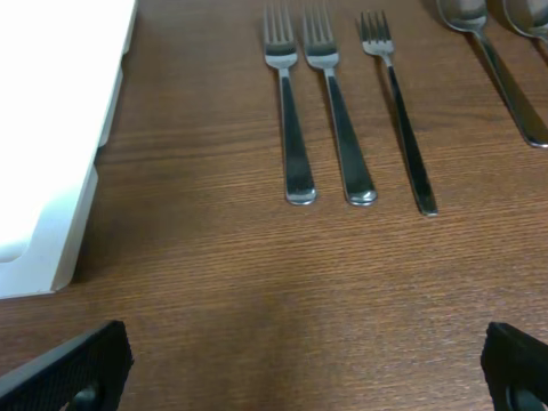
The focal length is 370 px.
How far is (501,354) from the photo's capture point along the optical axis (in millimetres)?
82

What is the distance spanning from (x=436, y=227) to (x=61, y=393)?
192mm

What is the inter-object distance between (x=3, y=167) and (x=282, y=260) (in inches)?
7.92

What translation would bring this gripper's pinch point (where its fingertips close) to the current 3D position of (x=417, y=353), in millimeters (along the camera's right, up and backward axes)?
(62, -37, -79)

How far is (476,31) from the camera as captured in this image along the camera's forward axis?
29.4 cm

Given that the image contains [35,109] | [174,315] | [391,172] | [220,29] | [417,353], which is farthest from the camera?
[220,29]

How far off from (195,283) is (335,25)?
24.9cm

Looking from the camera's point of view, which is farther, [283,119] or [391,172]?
[283,119]

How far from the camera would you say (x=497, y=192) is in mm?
216

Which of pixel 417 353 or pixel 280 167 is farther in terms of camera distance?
pixel 280 167

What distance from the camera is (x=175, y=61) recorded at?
1.018 ft

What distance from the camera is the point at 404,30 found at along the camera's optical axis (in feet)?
1.008

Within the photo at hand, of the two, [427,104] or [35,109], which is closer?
[427,104]

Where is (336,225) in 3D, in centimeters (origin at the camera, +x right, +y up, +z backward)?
(3.7, -1.2, -21.5)

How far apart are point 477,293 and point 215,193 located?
0.161 m

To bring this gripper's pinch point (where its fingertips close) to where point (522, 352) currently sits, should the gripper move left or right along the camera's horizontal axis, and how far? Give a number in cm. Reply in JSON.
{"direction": "right", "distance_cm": 4.5}

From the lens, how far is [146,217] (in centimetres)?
23.1

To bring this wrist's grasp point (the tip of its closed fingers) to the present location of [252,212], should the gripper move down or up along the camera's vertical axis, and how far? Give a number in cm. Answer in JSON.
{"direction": "up", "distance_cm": 3.0}

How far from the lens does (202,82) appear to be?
11.51 inches

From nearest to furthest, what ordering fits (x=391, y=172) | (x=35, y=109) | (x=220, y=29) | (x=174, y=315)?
(x=174, y=315) → (x=391, y=172) → (x=35, y=109) → (x=220, y=29)

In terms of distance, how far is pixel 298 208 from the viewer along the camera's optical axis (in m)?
0.224

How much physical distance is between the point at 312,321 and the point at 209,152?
13.2 centimetres

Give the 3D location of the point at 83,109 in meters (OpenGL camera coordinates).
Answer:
(-0.105, 0.054, -0.213)

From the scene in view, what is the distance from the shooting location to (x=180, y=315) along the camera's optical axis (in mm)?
196

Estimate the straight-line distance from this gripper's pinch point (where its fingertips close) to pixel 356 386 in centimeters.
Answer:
9.5

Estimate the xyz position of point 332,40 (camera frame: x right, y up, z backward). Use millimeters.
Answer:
(49, 136, -300)

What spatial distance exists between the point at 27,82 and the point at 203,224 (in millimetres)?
205
